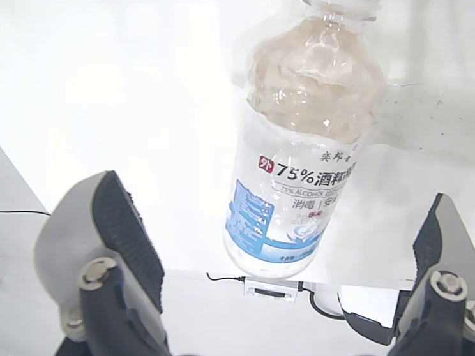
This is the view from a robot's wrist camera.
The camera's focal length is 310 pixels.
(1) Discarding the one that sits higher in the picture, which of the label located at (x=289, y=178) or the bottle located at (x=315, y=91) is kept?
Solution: the label
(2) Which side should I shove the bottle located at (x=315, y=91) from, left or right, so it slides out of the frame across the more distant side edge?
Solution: right
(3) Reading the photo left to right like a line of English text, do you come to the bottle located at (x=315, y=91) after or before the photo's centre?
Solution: after
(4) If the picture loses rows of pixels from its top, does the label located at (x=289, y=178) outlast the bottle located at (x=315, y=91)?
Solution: yes
